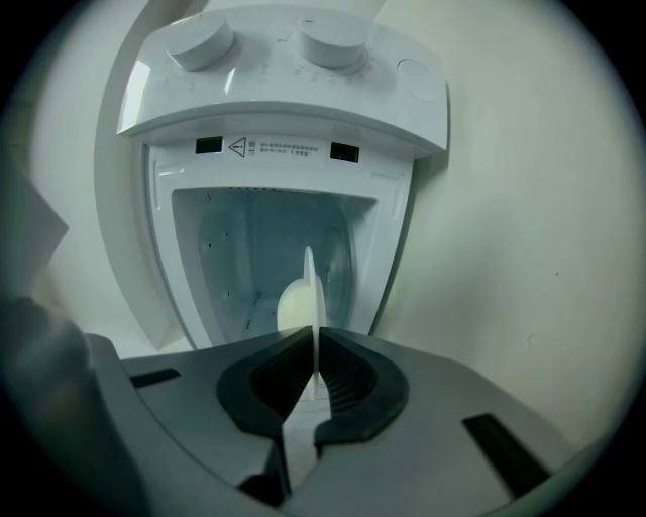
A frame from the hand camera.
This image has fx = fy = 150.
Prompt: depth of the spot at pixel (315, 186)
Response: 112mm, roughly.

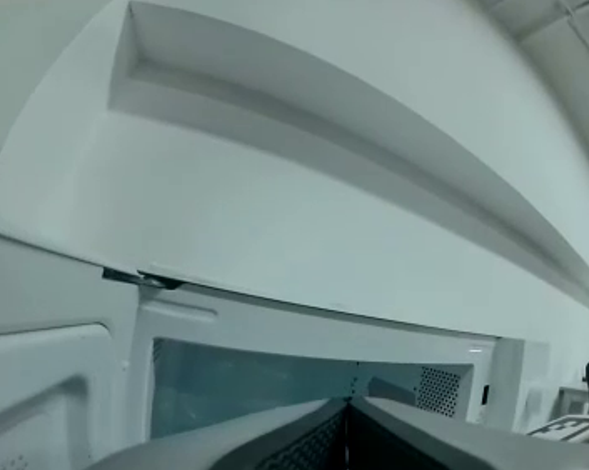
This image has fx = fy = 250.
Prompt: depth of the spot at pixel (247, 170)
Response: 548mm, roughly.

